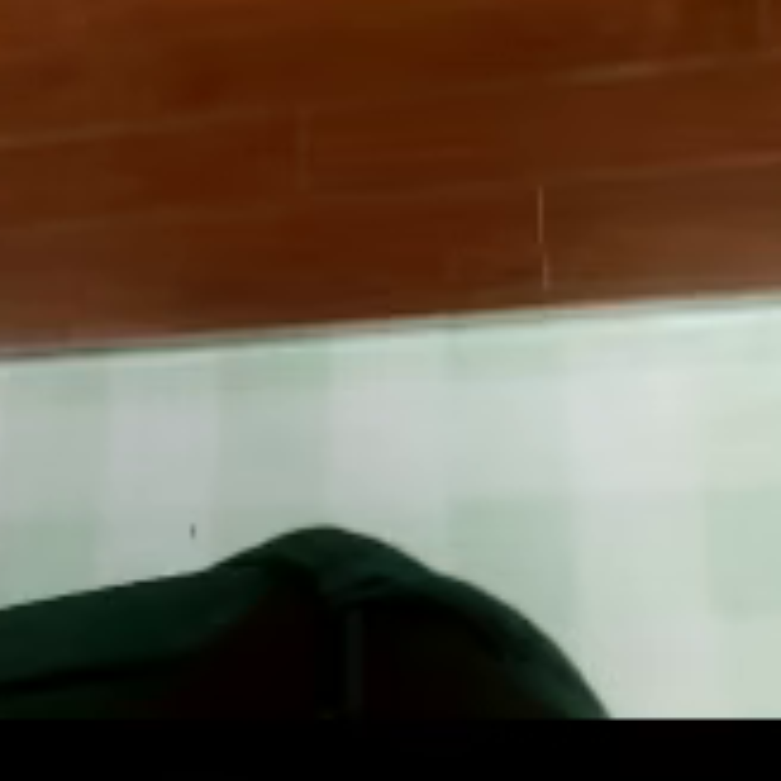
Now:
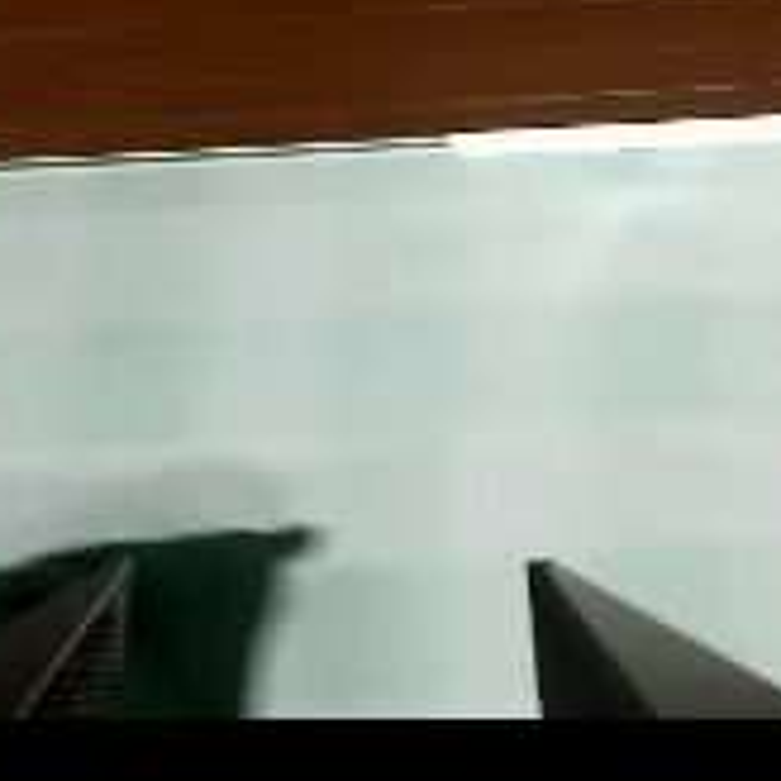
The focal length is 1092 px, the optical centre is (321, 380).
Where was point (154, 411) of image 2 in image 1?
[541, 573]
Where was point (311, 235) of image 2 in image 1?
[691, 389]
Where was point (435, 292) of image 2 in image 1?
out of view
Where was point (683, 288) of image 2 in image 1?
out of view
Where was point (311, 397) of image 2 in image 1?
[705, 562]
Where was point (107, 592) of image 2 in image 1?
on the gripper
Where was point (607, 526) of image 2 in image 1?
out of view
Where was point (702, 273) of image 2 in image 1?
out of view
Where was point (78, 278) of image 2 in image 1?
[454, 434]
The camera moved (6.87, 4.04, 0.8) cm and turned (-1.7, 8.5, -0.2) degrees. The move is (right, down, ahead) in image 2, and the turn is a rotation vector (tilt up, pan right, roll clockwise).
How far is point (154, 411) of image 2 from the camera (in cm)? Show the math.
In image 1: (541, 573)
Lens distortion: small
Corrected for the turn = (541, 573) rotated by (1.7, -8.5, 0.2) degrees = (375, 537)
Shift in x = 375 − 154 = 221 px
Pixels from centre = 375 − 321 = 54 px
Depth = (focal length × move right − pixels from centre × move ahead) ÷ shift = (1092 × 6.87 − 54 × 0.8) ÷ 221 = (7502.04 − 43.2) ÷ 221 = 7458.84 ÷ 221 = 33.8 cm
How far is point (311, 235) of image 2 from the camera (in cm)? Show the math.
In image 1: (691, 389)
Lens distortion: small
Corrected for the turn = (691, 389) rotated by (1.7, -8.5, 0.2) degrees = (518, 358)
Shift in x = 518 − 311 = 207 px
Pixels from centre = 518 − 321 = 197 px
Depth = (focal length × move right − pixels from centre × move ahead) ÷ shift = (1092 × 6.87 − 197 × 0.8) ÷ 207 = (7502.04 − 157.6) ÷ 207 = 7344.44 ÷ 207 = 35.5 cm
